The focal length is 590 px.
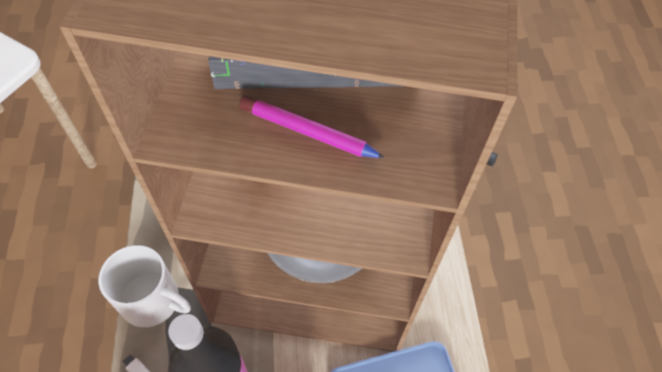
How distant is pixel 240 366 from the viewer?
70.1 cm

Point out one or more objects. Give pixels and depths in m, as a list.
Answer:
- mug (137,282): 0.914 m
- marker (307,127): 0.502 m
- bottle (208,363): 0.635 m
- plug (139,371): 0.841 m

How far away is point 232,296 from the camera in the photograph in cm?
90.2

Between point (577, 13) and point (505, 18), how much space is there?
2.060m

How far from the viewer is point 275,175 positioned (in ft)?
1.613

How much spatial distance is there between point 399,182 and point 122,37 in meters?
0.240

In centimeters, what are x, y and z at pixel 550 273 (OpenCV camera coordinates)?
(62.7, 25.1, 165.6)

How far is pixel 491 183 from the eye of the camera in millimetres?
1802

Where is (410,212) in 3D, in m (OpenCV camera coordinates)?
(0.087, 0.029, 0.645)

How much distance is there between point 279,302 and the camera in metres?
0.899

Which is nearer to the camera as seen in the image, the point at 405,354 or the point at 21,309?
the point at 405,354

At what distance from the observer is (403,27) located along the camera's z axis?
377 millimetres

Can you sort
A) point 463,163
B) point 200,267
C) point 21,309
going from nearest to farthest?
point 463,163
point 200,267
point 21,309

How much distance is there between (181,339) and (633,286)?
1469 mm

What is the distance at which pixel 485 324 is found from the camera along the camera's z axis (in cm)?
157.9

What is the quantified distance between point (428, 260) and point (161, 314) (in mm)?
442

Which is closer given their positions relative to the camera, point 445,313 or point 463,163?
point 463,163

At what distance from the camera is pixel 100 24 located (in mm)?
371
